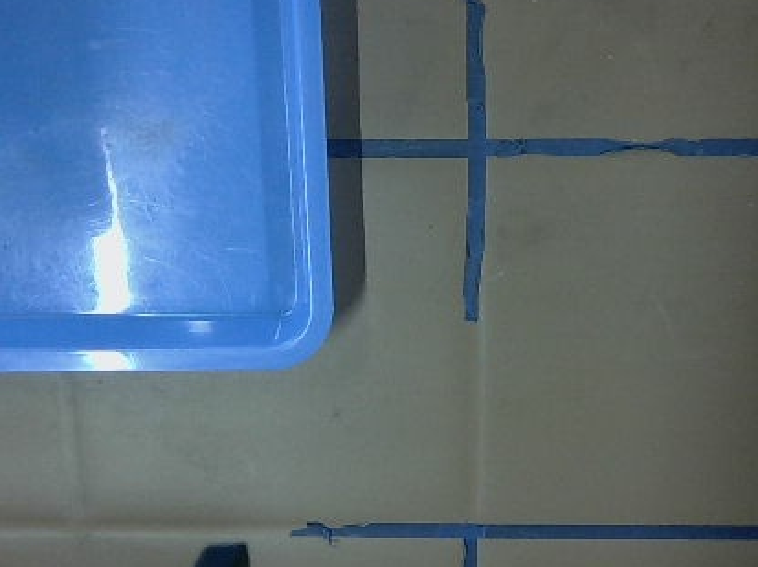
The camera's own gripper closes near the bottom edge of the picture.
[request] Does the blue tray at (90, 178) lie closer than 30 in to the tips of the claw? Yes or no?
[reply] Yes
